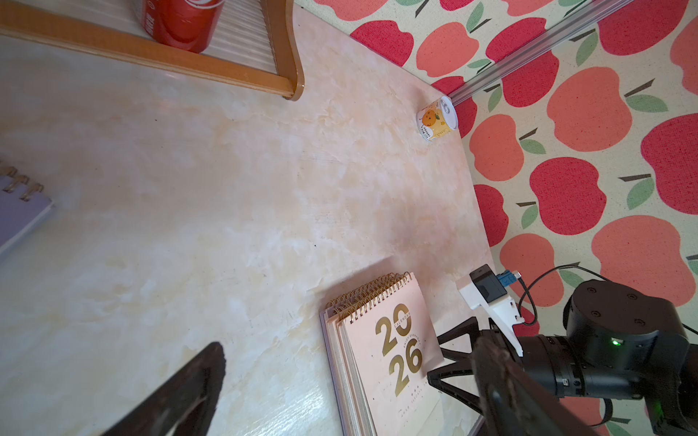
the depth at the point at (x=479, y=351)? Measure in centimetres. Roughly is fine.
9 centimetres
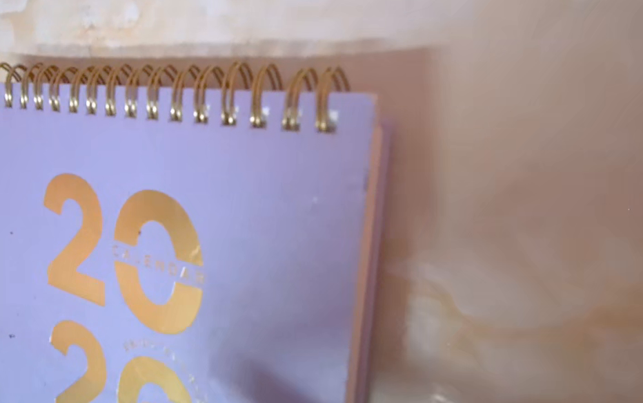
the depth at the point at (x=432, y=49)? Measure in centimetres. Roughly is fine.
9 centimetres
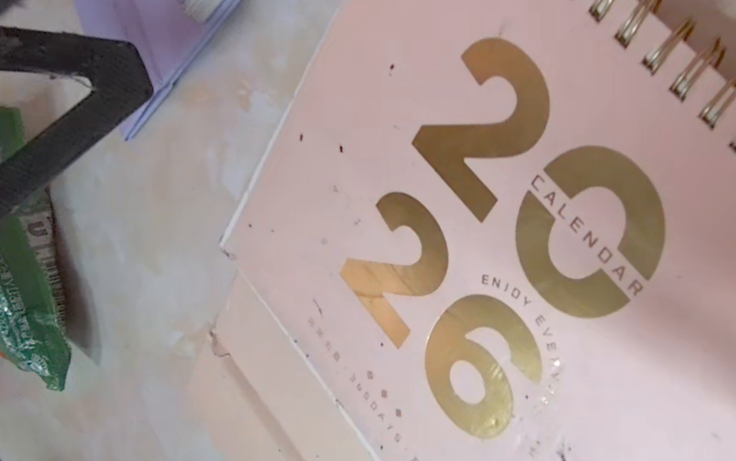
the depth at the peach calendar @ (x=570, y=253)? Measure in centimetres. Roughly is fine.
15 centimetres
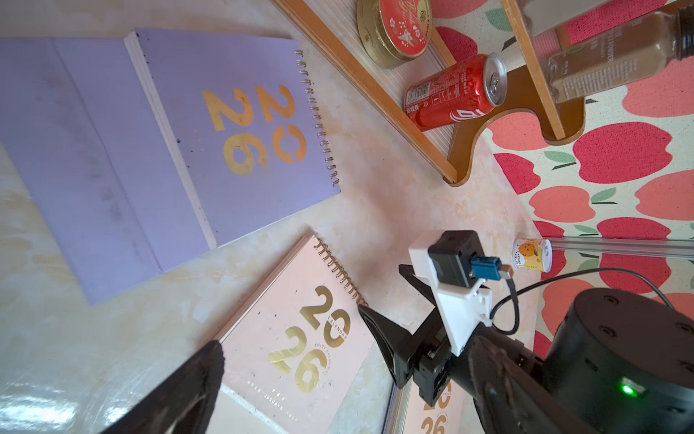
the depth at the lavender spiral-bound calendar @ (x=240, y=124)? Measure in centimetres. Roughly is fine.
21 centimetres
